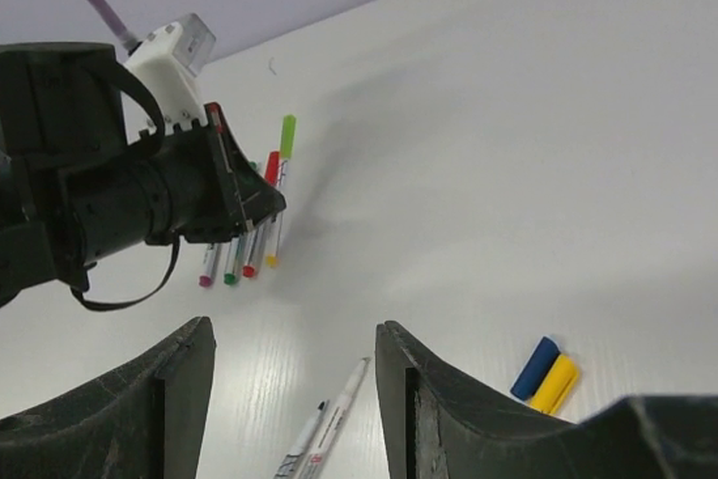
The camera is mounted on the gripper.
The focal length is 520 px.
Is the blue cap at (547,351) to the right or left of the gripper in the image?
Right.
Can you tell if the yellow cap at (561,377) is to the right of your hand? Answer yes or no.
Yes.
